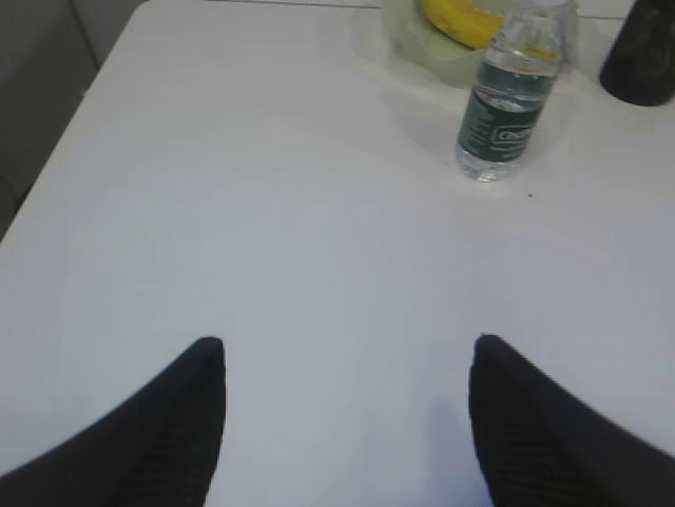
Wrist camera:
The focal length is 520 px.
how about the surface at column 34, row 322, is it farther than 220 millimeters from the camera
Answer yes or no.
Yes
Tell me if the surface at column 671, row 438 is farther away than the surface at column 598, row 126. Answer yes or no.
No
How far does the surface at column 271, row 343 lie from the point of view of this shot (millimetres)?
367 millimeters
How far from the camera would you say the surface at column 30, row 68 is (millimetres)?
1253 millimeters
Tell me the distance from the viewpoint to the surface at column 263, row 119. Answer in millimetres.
518 millimeters
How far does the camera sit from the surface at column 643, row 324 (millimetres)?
382 millimeters
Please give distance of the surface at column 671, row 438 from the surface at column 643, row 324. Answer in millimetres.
82 millimeters
